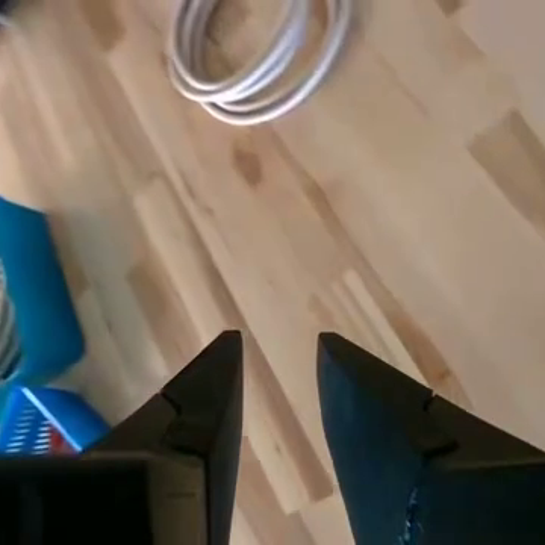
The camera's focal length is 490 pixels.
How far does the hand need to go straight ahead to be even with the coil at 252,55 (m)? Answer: 0.31m
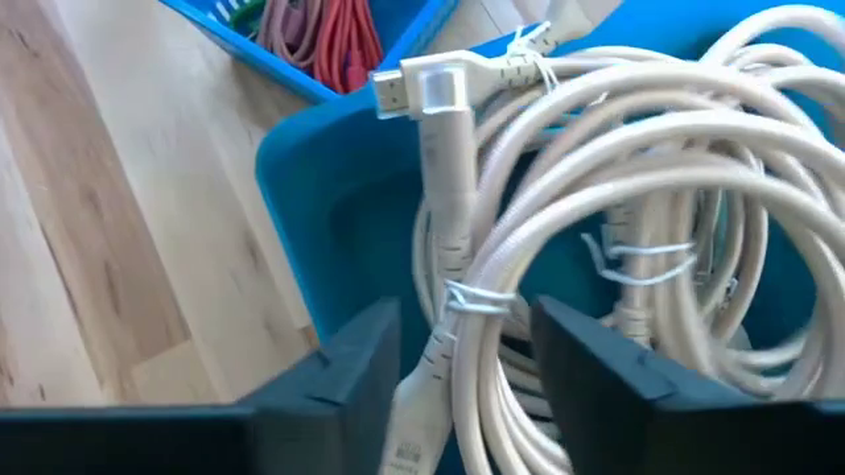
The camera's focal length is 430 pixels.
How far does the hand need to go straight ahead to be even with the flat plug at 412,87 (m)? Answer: 0.05m
